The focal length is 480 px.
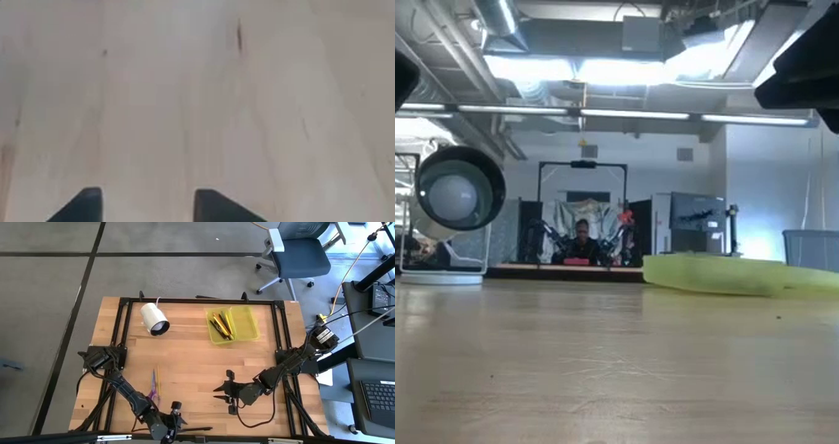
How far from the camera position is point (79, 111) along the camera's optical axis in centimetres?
27.0

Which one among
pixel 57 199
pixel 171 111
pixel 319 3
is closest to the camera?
pixel 57 199

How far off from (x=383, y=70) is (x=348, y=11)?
5.7 cm

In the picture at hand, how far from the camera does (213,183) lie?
244mm

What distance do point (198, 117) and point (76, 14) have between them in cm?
12.5

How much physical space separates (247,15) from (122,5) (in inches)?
3.36

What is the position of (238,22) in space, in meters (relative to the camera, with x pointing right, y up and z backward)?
(0.025, 0.058, -0.330)

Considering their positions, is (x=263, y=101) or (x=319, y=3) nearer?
(x=263, y=101)

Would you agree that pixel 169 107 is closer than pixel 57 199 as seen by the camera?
No

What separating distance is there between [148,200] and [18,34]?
0.516 ft

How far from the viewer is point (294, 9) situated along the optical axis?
34.1 cm

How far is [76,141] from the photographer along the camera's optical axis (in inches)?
10.08

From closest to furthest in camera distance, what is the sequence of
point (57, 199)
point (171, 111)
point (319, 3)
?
1. point (57, 199)
2. point (171, 111)
3. point (319, 3)

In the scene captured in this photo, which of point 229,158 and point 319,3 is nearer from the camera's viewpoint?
point 229,158

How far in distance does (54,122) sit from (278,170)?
123 millimetres

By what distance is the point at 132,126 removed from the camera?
266mm

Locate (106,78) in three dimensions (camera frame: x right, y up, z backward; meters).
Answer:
(-0.056, 0.019, -0.289)

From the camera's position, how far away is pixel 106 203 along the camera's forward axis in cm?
23.2

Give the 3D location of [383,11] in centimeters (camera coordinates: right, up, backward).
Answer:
(11.8, 6.5, -34.4)

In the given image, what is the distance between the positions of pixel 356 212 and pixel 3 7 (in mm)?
262

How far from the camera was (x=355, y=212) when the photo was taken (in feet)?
0.787

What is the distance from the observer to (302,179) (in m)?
0.250

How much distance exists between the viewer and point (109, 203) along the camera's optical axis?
0.232 metres
